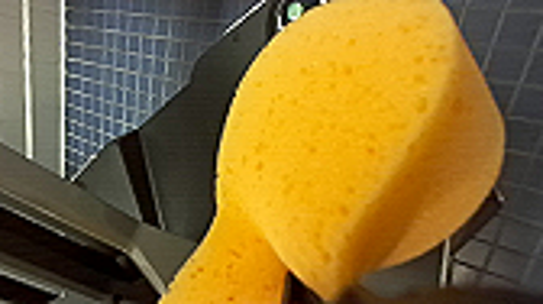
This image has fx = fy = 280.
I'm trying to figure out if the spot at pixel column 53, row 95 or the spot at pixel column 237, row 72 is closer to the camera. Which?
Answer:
The spot at pixel column 237, row 72
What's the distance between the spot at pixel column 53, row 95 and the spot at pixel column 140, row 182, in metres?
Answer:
0.783 m
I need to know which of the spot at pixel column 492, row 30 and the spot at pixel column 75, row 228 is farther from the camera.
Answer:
The spot at pixel column 492, row 30
